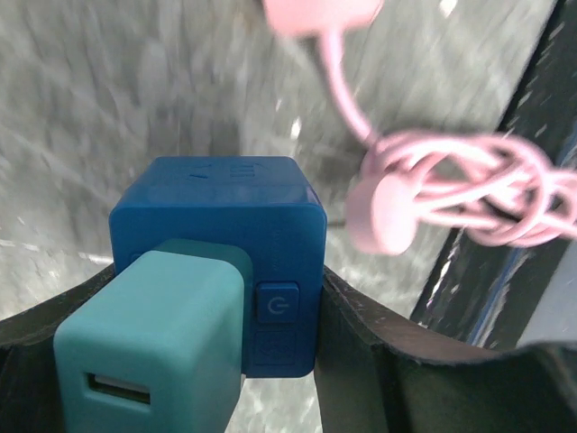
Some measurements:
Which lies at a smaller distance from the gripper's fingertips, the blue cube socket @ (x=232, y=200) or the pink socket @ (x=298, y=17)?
the blue cube socket

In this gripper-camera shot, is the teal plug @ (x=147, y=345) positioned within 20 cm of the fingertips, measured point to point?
yes

